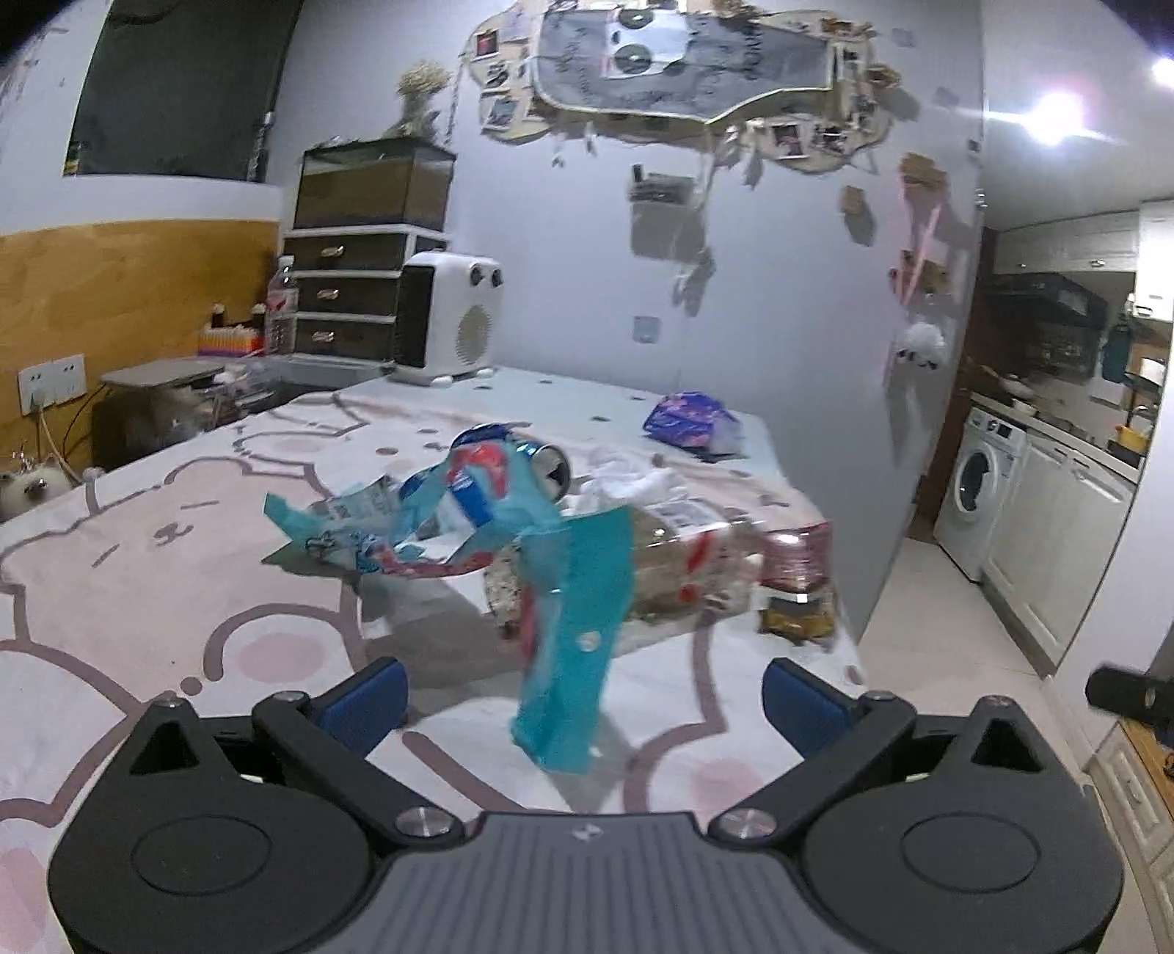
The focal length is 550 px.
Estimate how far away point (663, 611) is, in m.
0.35
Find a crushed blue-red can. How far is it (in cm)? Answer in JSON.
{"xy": [514, 470], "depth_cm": 26.9}
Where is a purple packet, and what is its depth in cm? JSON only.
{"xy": [690, 423], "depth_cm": 73.1}
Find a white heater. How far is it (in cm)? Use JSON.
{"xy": [448, 323], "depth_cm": 87.3}
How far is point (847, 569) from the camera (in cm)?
119.4
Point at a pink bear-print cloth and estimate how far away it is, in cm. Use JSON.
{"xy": [162, 558], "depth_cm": 31.0}
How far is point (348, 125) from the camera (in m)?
1.00
